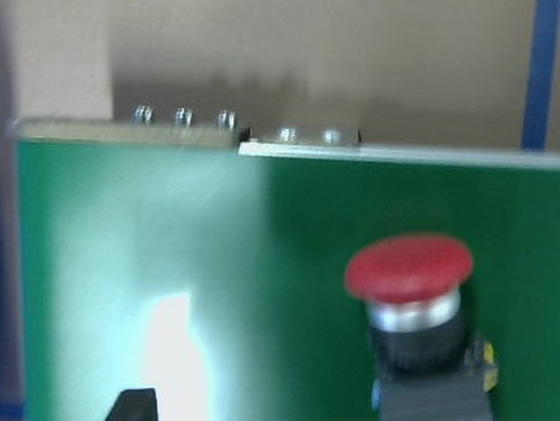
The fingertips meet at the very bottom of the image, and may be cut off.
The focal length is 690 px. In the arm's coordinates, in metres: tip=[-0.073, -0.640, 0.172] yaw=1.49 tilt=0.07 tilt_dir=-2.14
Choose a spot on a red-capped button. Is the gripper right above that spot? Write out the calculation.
Red-capped button: pixel (406, 268)
Going straight down, the gripper lands at: (374, 304)
Gap right in the picture ≈ 0.011 m
Gap up in the picture ≈ 0.013 m
Picture right, in the arm's axes = (cos(yaw), sin(yaw)) = (cos(1.49), sin(1.49)) = (0.081, 0.997)
Picture up, in the arm's axes = (-sin(yaw), cos(yaw)) = (-0.997, 0.081)
Move = gap right · picture right + gap up · picture up = 0.011 · (0.081, 0.997) + 0.013 · (-0.997, 0.081) = (-0.012, 0.012) m
Target = tip + move = (-0.073, -0.640) + (-0.012, 0.012) = (-0.085, -0.628) m
Length of the move = √((-0.012)² + 0.012²) = 0.017 m
Lined up (within 0.02 m)? 0.017 < 0.02, so yes
